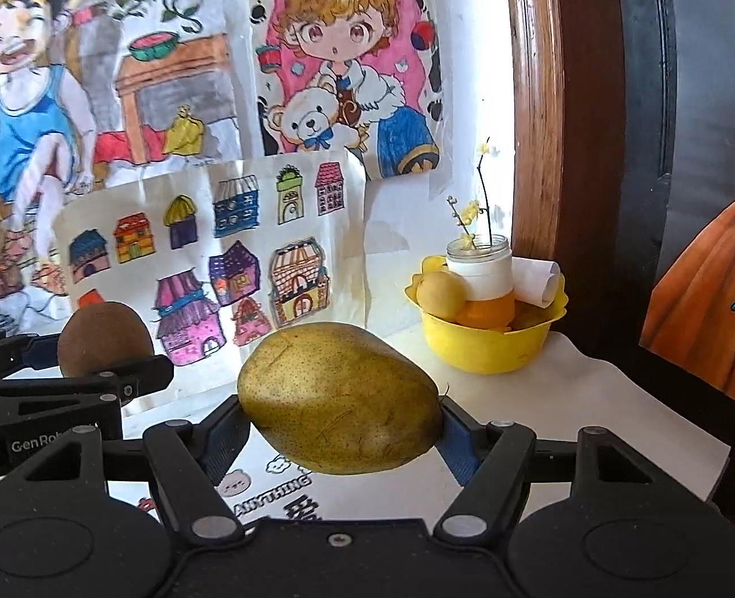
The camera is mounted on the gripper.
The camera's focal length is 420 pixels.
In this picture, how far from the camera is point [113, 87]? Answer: 319 mm
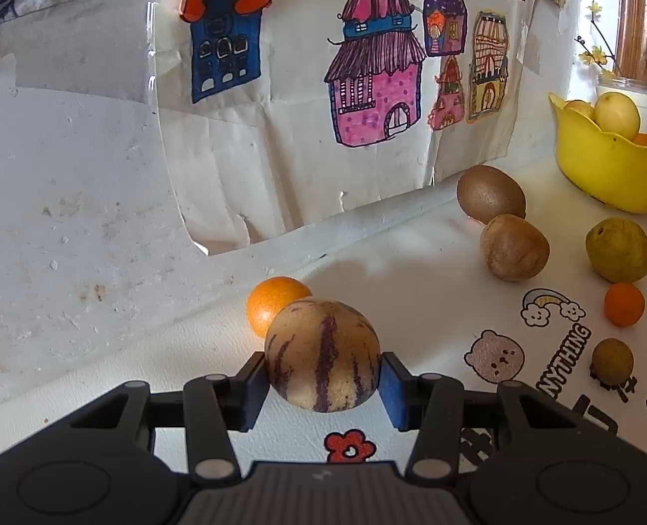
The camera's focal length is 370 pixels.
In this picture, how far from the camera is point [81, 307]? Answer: 162 mm
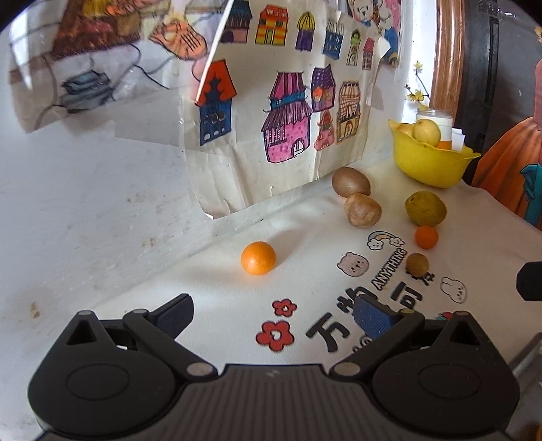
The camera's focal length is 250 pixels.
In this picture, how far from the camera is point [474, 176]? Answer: 632 mm
